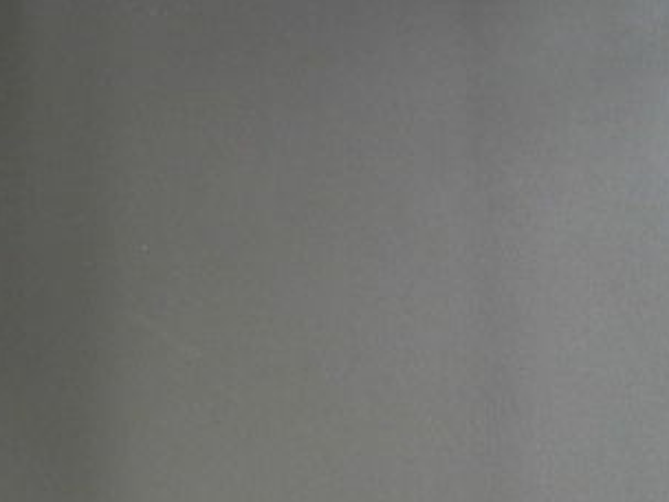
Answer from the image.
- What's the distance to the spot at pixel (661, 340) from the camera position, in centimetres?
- About 29.4 centimetres.
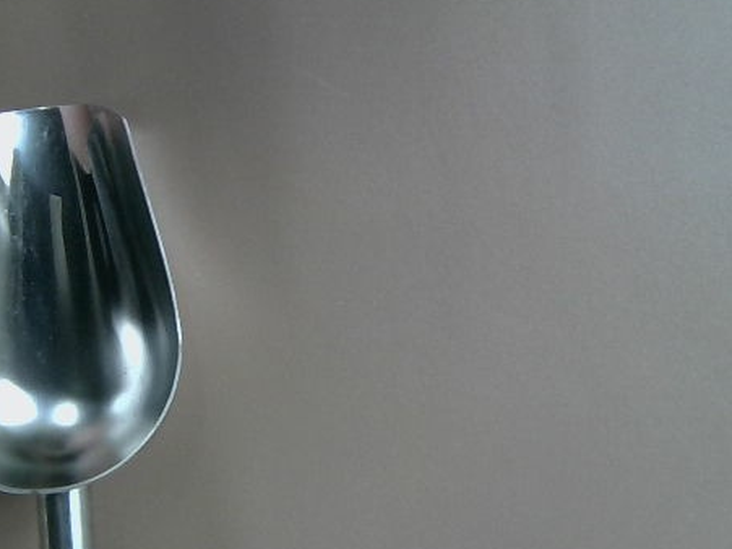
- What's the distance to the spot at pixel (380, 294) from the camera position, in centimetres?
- About 30.5 centimetres.
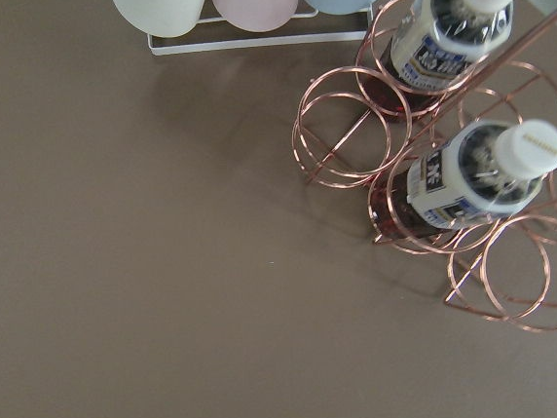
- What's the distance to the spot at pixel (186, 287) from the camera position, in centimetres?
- About 42.7 centimetres.
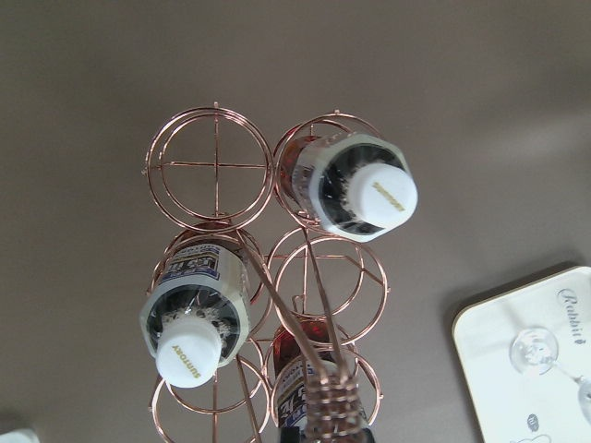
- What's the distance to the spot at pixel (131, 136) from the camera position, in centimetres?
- About 47.9 centimetres.
